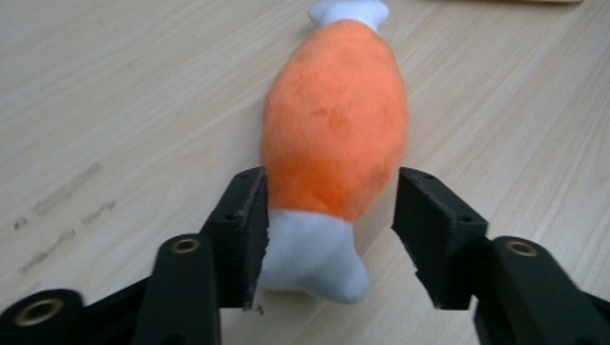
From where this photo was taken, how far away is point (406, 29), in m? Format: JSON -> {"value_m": 0.239}
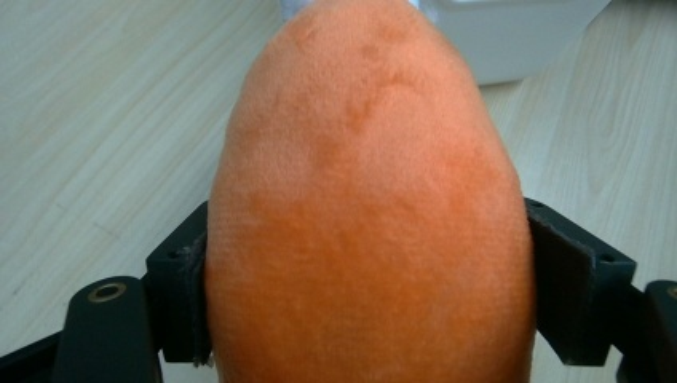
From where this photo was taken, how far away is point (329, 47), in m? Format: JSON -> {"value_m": 0.071}
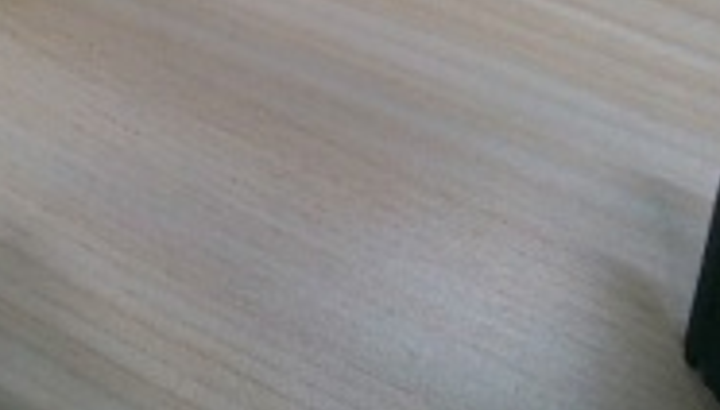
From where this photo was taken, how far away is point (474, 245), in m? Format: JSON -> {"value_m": 0.118}
